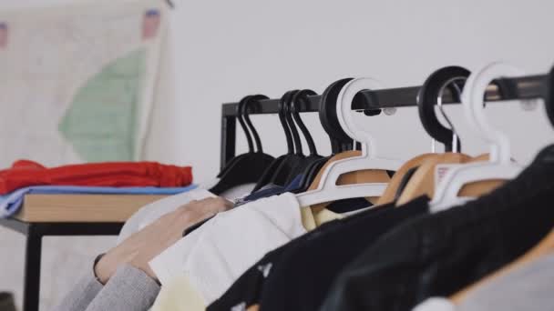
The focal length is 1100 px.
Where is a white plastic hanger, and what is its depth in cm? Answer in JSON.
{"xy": [487, 134], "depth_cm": 160.0}
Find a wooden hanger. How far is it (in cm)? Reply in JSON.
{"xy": [429, 183], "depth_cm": 163.2}
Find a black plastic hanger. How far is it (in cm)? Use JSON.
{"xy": [330, 129], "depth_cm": 199.2}
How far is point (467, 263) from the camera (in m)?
1.399
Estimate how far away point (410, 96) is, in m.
1.794
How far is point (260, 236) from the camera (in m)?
1.751
